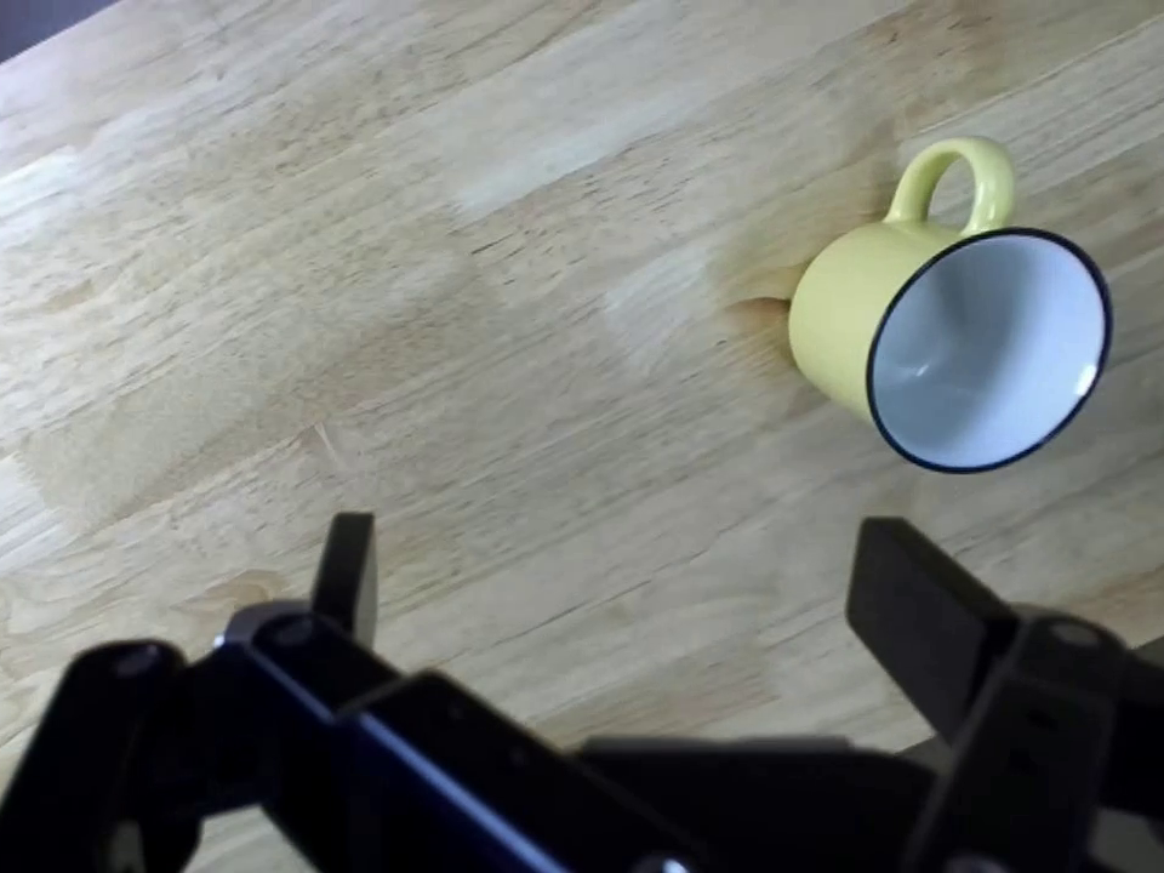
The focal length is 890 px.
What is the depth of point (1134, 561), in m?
0.480
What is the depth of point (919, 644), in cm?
13.7
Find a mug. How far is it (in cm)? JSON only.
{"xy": [946, 319], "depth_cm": 40.6}
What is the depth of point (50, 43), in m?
0.354
